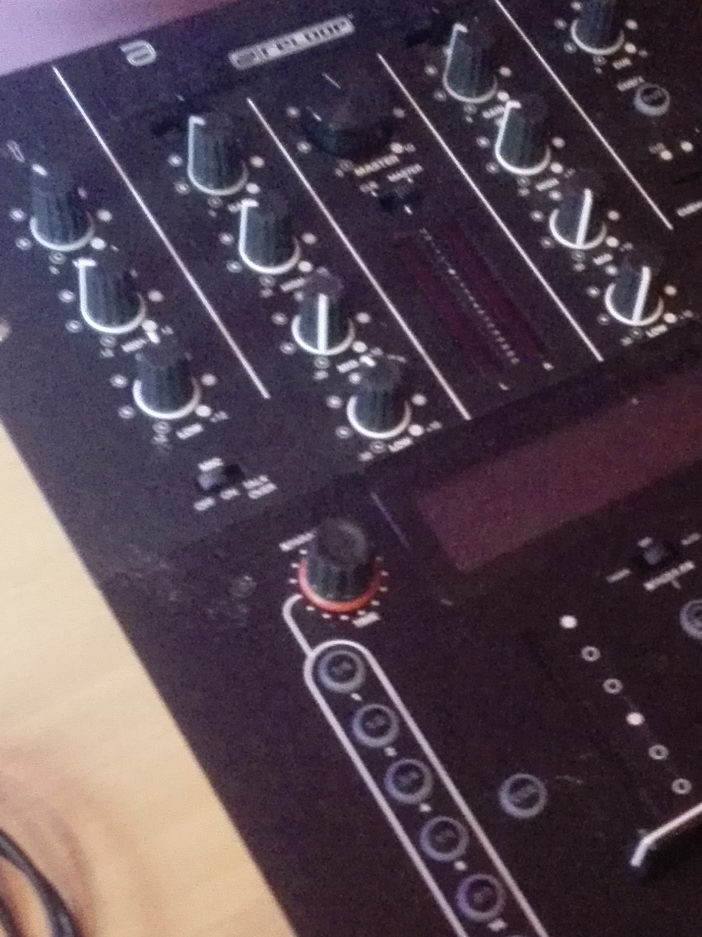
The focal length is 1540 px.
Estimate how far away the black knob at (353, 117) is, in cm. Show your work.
Opposite edges: (311, 142), (388, 103)
Physical size ≈ 2.5 cm
Apparent size = √((388 - 311)² + (142 - 103)²) = 86 px
Depth = focal length · physical size / apparent size = 1540 · 2.5 / 86 = 44.8 cm
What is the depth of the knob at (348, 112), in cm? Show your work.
Opposite edges: (308, 139), (386, 99)
Physical size ≈ 2.5 cm
Apparent size = √((386 - 308)² + (139 - 99)²) = 88 px
Depth = focal length · physical size / apparent size = 1540 · 2.5 / 88 = 43.8 cm
